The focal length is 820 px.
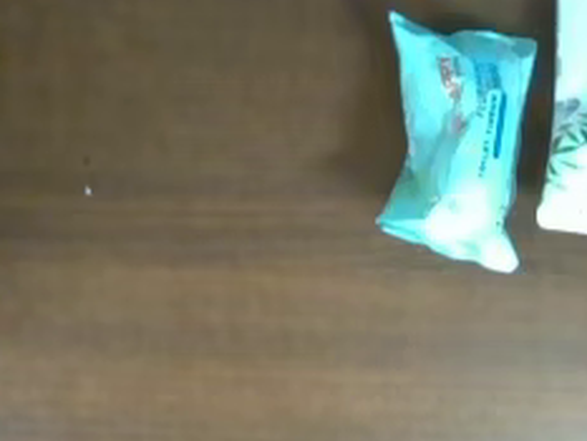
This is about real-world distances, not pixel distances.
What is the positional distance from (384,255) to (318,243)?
3.5 cm

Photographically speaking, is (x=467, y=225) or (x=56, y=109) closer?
(x=467, y=225)

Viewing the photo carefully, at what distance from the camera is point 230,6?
0.429 m

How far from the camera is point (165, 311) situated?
0.422 m

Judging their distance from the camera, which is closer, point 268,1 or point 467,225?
point 467,225

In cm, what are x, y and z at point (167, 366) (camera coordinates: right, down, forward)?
(-6.3, 7.4, 42.2)

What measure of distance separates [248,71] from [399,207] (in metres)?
0.108

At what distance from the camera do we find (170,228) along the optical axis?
42.3 cm

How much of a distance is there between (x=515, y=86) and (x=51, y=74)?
234 mm

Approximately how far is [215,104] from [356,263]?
0.111 meters

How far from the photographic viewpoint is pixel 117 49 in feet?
1.390

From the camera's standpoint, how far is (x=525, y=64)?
41.0cm

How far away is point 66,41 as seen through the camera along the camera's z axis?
42.2 cm

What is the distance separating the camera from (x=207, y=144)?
42.6 cm

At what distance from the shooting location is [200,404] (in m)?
0.423

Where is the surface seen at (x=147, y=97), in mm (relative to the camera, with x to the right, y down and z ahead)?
(-74, -63, 424)

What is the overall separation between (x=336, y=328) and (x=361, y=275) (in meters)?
0.031

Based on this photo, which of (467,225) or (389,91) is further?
(389,91)

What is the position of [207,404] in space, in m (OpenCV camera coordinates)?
(-0.043, 0.094, 0.423)

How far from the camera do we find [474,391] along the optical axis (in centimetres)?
43.4

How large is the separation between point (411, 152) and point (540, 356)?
0.440 feet
